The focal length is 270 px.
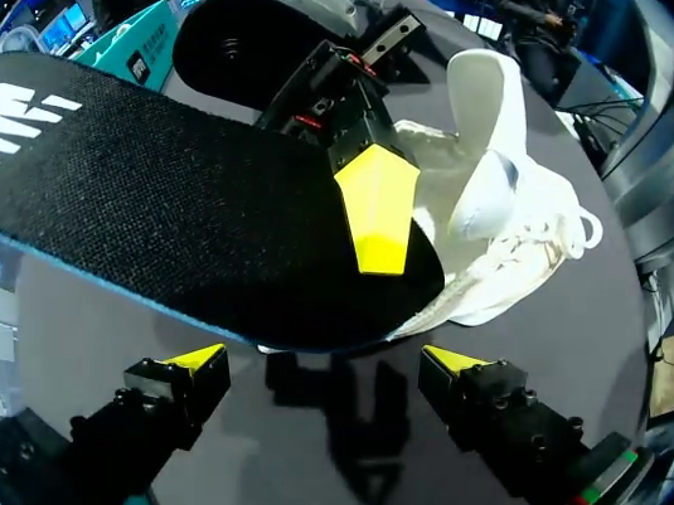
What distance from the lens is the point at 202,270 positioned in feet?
0.184

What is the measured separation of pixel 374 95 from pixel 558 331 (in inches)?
9.30

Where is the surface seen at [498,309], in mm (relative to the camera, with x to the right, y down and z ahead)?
(116, 41, 164)

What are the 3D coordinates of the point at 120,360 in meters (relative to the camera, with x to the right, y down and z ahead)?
(-0.210, 0.105, 0.179)

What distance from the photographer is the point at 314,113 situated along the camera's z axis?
0.383 feet

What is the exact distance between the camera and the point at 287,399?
168 mm

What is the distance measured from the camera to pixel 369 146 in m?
0.080

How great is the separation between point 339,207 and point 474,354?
0.524 ft

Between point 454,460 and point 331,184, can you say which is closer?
point 331,184

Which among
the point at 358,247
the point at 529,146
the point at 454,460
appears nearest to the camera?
the point at 358,247

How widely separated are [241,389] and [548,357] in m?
0.253

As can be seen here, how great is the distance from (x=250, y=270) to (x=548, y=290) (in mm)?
242

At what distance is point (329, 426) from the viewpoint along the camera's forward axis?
0.161m

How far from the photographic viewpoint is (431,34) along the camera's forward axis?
1.098ft

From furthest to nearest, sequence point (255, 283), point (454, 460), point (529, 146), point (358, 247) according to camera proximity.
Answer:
point (529, 146) → point (454, 460) → point (358, 247) → point (255, 283)

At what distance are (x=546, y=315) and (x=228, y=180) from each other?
0.247 meters

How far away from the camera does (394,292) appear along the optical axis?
0.096m

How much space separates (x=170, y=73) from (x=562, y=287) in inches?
25.76

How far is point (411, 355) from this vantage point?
0.175 metres

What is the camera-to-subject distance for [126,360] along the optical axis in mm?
179

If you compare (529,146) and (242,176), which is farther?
(529,146)

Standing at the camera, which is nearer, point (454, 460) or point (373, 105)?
point (373, 105)

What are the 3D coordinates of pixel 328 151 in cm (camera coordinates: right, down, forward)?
(-0.3, -3.8, 9.6)
